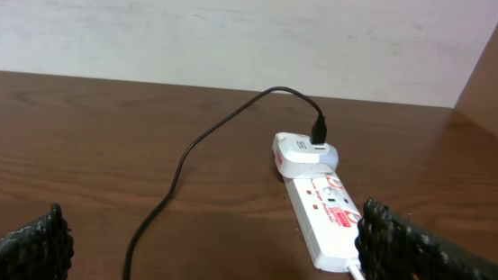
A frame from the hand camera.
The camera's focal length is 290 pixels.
The real-world width of the strip at (326, 215) is close to 6.7cm.
The strip at (326, 215) is at a depth of 30.4cm.
Taking its longest dimension, the strip at (326, 215) measures about 16.0cm.
